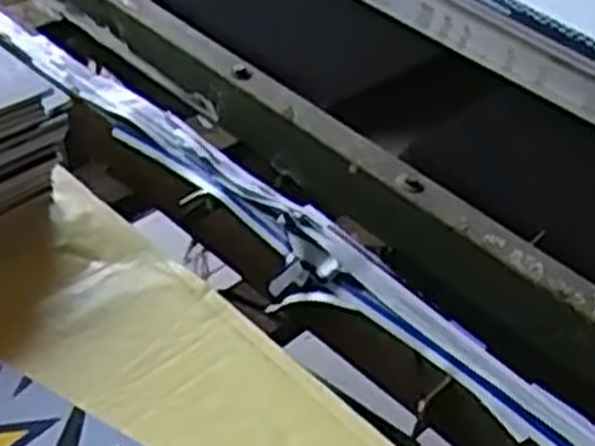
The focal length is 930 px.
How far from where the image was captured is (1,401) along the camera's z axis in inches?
24.04

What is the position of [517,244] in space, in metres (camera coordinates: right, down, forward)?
(0.179, 0.017, 0.778)

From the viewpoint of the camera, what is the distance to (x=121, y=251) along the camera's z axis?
2.481 ft

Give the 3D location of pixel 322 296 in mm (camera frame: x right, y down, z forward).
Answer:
(18, 55, 703)

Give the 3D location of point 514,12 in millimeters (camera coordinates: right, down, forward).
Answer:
(246, -239, 1063)

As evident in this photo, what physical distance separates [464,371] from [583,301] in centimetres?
13.4

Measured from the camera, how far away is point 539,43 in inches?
41.28

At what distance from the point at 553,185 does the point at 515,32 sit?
0.180 meters

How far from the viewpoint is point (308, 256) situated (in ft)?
2.330

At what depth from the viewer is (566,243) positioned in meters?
1.033

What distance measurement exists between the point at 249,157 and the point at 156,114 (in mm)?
134

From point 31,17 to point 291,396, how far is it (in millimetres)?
641

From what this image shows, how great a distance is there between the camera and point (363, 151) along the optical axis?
831 millimetres

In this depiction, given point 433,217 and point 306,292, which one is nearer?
point 306,292

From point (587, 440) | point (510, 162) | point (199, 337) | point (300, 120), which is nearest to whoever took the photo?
point (587, 440)

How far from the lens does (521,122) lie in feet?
3.407

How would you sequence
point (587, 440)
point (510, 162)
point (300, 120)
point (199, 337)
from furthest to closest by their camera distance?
point (510, 162) → point (300, 120) → point (199, 337) → point (587, 440)

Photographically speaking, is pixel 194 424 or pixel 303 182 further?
pixel 303 182

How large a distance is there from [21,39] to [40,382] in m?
0.407

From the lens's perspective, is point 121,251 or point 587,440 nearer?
point 587,440

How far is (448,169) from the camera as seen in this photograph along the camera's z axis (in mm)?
1045

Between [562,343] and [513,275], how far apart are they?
0.209 ft

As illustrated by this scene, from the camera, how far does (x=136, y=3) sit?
99.6cm
